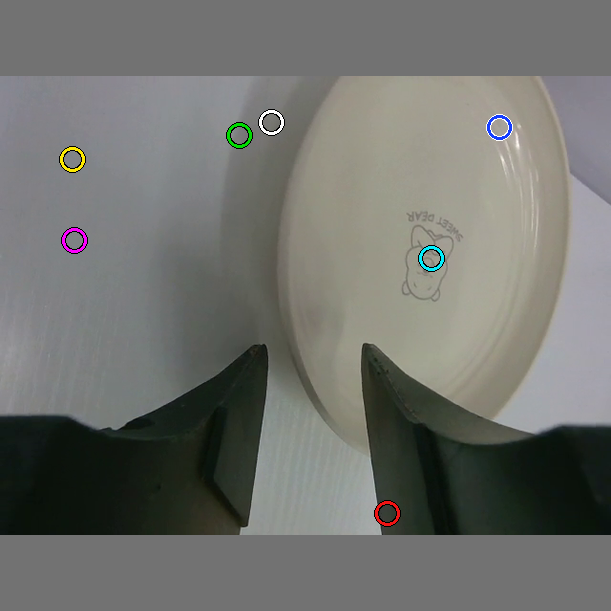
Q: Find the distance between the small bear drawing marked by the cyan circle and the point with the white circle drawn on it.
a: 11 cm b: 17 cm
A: a
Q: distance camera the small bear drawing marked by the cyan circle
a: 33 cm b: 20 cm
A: b
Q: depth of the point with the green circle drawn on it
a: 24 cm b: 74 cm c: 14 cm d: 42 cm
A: c
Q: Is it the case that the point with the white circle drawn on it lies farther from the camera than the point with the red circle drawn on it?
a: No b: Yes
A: b
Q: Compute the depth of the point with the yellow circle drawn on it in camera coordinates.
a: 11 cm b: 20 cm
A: a
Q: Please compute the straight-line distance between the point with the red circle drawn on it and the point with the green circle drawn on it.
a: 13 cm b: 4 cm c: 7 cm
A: a
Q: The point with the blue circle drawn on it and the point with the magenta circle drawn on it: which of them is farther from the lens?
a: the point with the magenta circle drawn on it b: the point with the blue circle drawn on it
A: b
